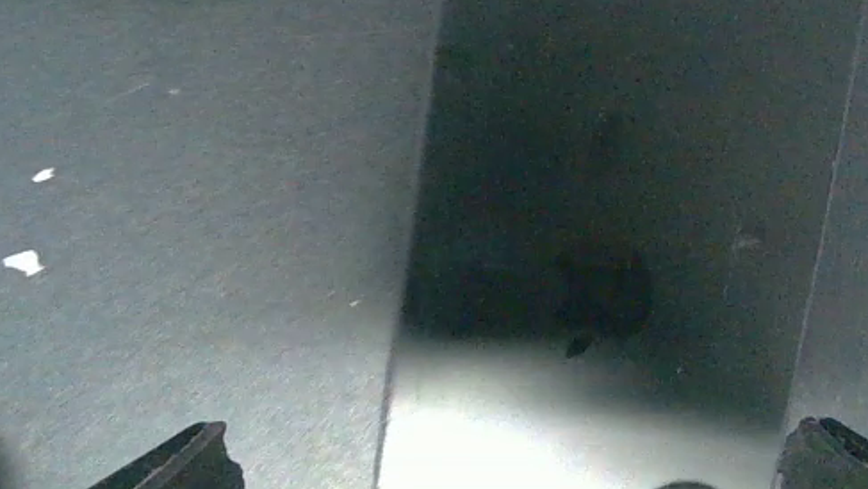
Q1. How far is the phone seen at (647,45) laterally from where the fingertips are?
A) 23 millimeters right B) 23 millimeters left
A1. A) 23 millimeters right

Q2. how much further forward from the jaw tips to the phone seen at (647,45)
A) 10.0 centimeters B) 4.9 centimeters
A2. B) 4.9 centimeters

